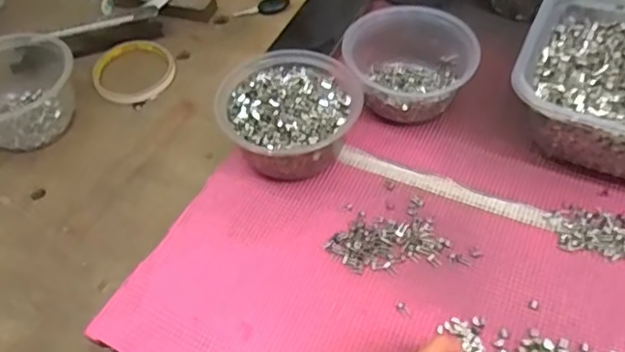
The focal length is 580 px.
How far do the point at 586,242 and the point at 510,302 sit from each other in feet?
0.255

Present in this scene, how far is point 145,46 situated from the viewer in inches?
24.31

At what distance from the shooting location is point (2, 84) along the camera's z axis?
1.868ft

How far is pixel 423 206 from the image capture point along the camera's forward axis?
0.463 metres

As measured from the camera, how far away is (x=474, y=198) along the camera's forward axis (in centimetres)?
46.4

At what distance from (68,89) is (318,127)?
0.867 feet

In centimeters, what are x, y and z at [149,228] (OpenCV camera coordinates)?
(-13.6, 4.3, 48.6)

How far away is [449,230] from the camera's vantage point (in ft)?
1.471

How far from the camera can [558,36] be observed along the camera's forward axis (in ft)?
1.666

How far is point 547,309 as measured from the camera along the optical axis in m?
0.403

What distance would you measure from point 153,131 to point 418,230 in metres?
0.263

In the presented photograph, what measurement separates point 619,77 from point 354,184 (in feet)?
0.806

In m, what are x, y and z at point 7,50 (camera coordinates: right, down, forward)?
(-0.292, -0.120, 0.560)

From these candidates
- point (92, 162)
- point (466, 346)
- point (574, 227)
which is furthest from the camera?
point (92, 162)

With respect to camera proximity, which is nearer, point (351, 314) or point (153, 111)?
point (351, 314)

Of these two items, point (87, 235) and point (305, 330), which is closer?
point (305, 330)

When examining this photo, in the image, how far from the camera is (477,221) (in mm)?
453

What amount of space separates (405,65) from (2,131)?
1.256ft

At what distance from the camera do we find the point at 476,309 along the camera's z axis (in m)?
0.406

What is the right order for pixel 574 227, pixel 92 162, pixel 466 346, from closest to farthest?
pixel 466 346 → pixel 574 227 → pixel 92 162

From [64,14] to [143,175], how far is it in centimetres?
35.8

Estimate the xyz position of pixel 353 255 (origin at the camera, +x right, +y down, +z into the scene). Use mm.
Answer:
(31, 59, 438)

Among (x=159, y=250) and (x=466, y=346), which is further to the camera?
(x=159, y=250)
